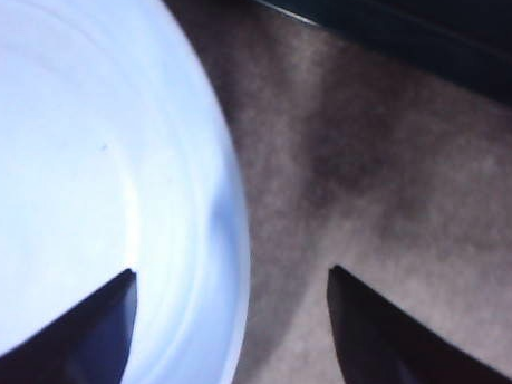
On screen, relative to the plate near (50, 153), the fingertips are lower.
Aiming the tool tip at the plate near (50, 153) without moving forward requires 58mm left and 17mm up.
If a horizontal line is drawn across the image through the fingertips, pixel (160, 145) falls above it.
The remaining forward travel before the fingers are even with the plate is 47mm.
